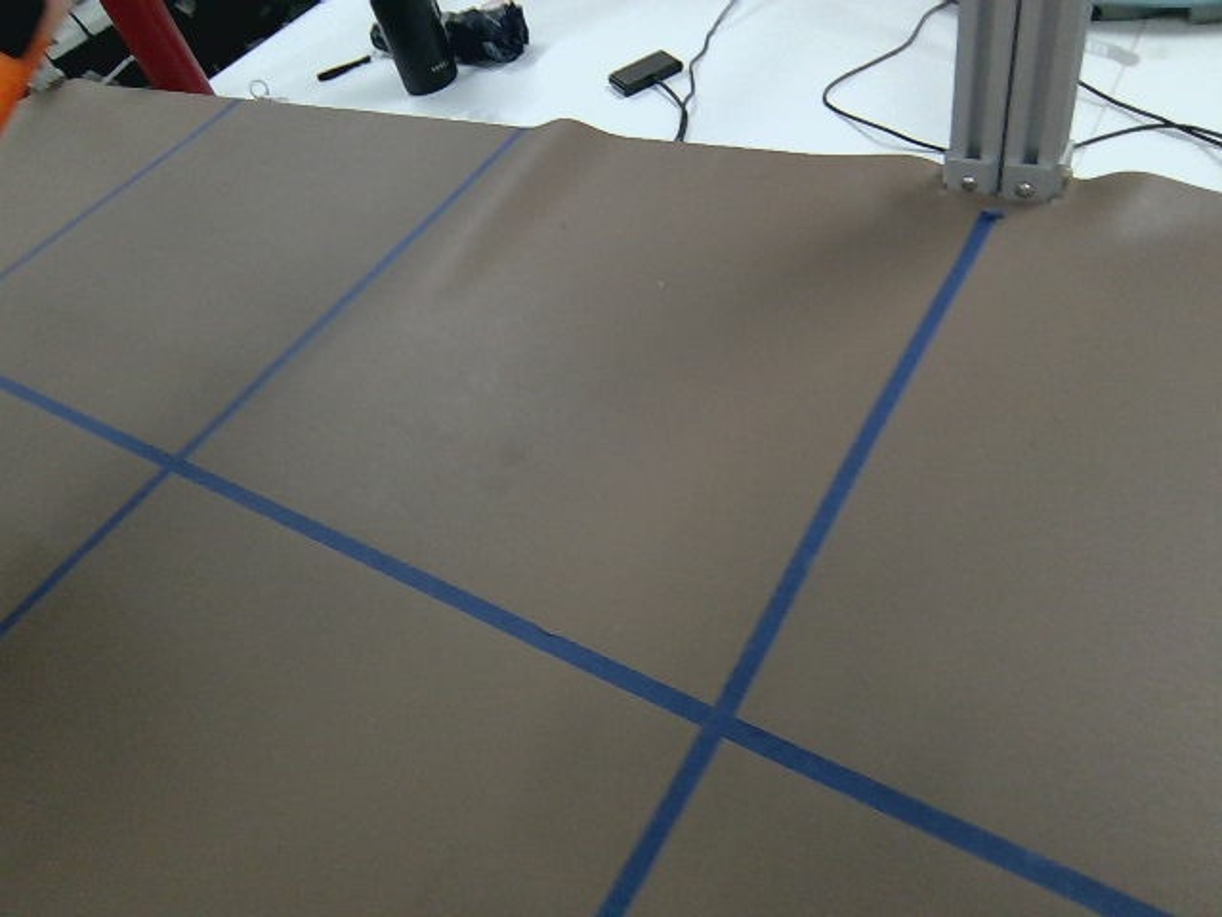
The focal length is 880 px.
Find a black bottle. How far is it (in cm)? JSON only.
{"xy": [413, 29], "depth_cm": 103.7}
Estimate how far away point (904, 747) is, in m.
0.35
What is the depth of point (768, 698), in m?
0.37
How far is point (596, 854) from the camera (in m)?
0.35
